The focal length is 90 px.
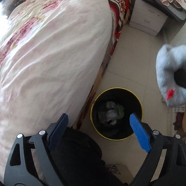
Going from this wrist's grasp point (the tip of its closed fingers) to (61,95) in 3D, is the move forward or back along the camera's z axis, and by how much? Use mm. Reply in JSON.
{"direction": "forward", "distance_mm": 51}

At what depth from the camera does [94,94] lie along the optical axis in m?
0.622

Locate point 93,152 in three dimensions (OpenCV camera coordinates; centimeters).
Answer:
(-0.2, 15.9, 19.8)

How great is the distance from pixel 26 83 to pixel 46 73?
0.173ft

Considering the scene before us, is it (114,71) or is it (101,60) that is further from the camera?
(114,71)

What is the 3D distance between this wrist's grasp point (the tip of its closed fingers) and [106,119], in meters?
0.470

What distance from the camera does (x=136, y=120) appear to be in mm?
94

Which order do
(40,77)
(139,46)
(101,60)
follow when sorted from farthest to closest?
(139,46) → (101,60) → (40,77)

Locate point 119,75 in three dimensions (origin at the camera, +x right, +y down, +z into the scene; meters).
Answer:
(0.210, -0.136, 0.671)

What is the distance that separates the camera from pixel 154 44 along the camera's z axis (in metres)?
0.742

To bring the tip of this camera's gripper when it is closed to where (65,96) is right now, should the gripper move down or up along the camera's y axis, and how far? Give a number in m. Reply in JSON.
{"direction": "up", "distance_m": 0.025}

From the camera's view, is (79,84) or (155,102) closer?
(79,84)

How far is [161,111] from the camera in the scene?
1.896 feet

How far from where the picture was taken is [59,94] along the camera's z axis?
0.179 meters

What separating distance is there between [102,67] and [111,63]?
215 mm

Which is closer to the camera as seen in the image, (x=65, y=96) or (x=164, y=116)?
(x=65, y=96)

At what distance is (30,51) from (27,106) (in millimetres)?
134

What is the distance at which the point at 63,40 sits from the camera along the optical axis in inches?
6.67

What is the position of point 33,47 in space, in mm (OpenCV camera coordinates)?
(-150, -110, 162)

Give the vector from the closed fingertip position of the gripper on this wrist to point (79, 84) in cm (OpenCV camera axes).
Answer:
(-3.8, -5.1, 6.8)

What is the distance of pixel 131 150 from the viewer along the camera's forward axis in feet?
1.739

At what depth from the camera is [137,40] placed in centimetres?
75.8

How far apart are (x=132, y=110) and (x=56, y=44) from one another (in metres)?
0.489

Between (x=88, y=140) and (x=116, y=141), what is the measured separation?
45.2 centimetres

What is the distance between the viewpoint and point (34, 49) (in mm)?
162

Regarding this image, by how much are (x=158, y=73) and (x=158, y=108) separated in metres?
0.734

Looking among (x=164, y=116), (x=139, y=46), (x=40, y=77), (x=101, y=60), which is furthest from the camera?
(x=139, y=46)
